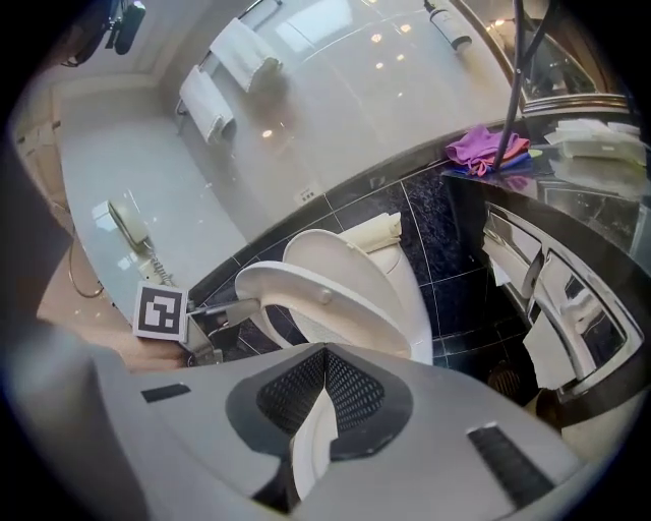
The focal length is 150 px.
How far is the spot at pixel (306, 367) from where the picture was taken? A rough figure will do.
3 in

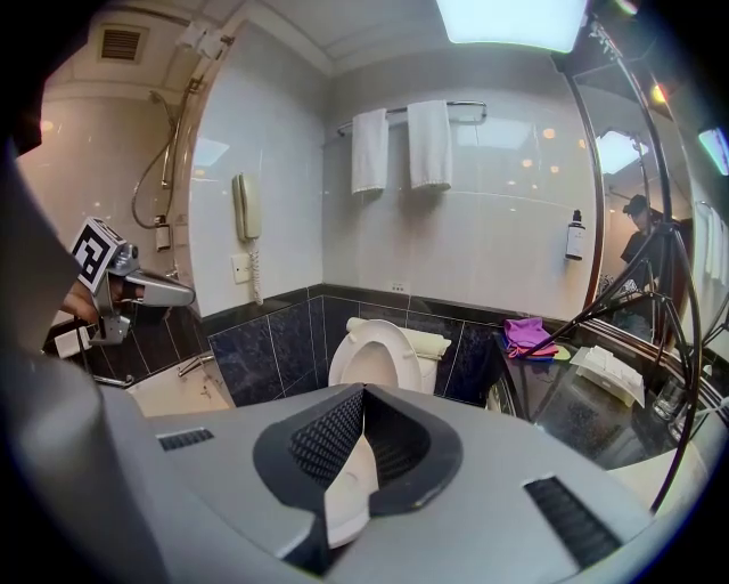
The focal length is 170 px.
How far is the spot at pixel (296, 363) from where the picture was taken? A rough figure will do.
32 in

